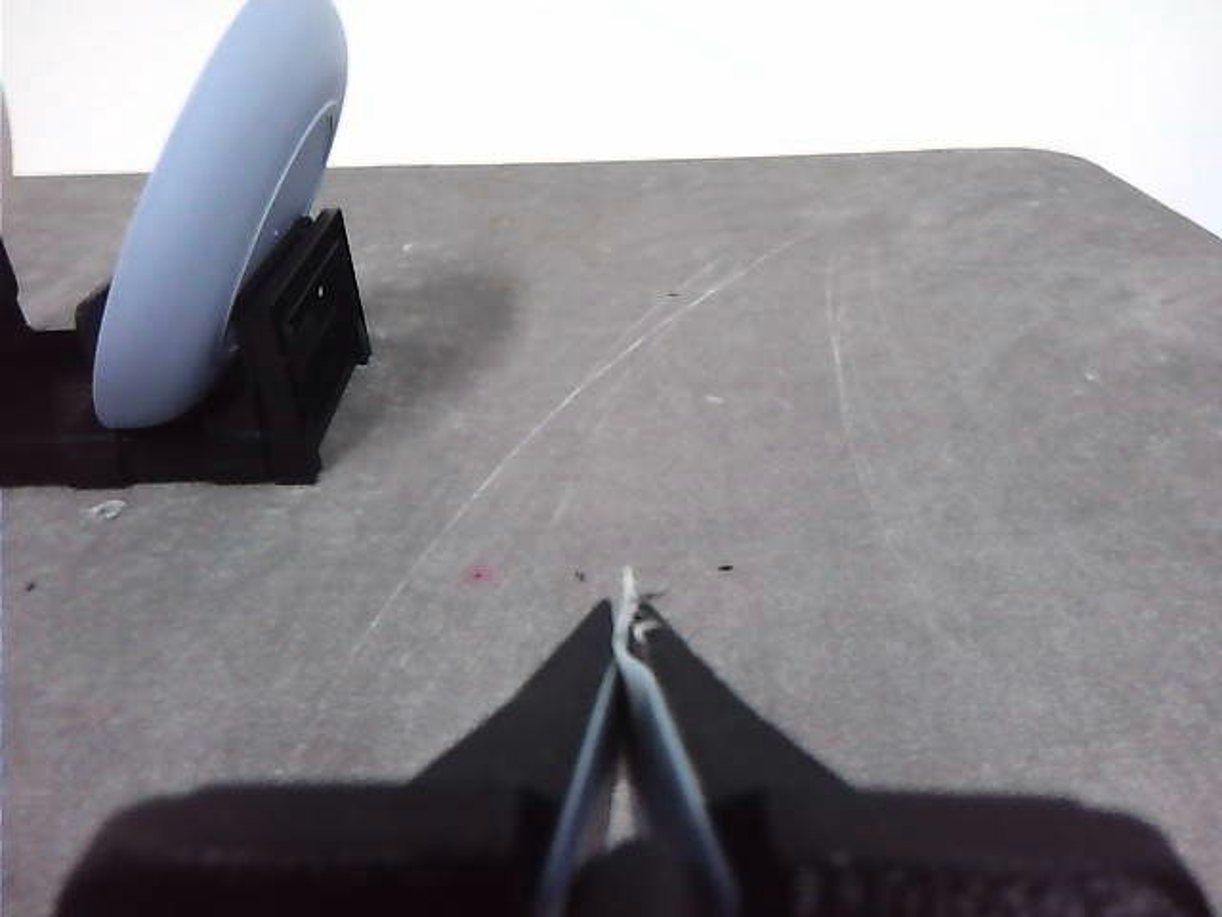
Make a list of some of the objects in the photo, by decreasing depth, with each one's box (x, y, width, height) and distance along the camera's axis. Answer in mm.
black plastic stand: [0, 210, 370, 277], 351 mm
light blue frisbee: [94, 0, 254, 428], 275 mm

